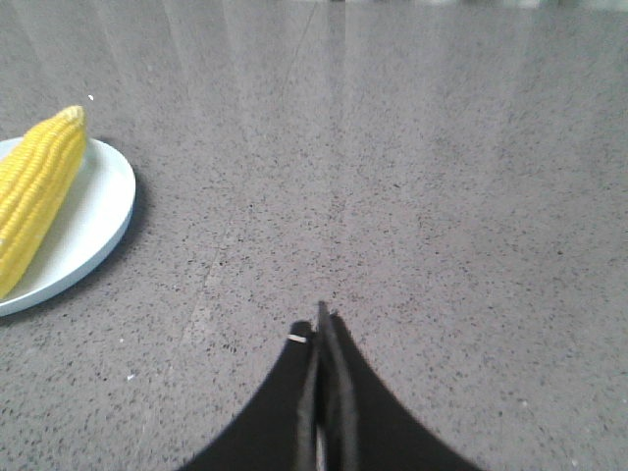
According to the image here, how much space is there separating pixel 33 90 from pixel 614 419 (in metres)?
0.573

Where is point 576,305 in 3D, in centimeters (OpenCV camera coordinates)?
(16.5, 5.1, 30.3)

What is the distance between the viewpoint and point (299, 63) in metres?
0.538

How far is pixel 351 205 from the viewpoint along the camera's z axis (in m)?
0.374

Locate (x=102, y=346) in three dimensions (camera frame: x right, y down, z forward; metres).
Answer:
(-0.126, 0.074, 0.294)

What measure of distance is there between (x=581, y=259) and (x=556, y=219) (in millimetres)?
39

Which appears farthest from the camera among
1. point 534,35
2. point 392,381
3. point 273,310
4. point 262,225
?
point 534,35

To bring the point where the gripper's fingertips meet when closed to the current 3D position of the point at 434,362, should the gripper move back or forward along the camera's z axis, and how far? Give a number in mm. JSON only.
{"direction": "forward", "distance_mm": 163}

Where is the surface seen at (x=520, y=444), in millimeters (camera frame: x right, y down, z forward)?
(106, 111, 246)

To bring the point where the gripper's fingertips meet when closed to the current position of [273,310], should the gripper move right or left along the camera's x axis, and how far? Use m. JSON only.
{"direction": "left", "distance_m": 0.027}

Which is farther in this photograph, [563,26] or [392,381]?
[563,26]

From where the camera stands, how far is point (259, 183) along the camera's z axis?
0.396 metres

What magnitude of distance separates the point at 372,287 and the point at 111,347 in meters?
0.166

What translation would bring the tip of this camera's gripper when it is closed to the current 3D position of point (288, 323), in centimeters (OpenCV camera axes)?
(-1.7, 3.0, 18.4)

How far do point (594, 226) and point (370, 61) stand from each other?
0.960 ft

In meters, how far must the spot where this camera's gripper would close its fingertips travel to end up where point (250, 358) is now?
0.179

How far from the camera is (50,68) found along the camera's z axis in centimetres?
54.7

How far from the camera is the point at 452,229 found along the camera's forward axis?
35.2 cm

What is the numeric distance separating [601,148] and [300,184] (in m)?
0.257

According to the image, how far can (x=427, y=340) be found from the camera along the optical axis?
289 millimetres

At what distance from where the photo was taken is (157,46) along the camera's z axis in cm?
57.7

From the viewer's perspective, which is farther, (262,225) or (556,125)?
(556,125)

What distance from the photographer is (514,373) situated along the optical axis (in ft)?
0.896

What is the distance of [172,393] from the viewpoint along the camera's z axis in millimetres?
272

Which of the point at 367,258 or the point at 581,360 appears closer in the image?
the point at 581,360

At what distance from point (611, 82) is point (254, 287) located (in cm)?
41.6

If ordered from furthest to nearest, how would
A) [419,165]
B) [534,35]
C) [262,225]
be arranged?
[534,35] > [419,165] > [262,225]
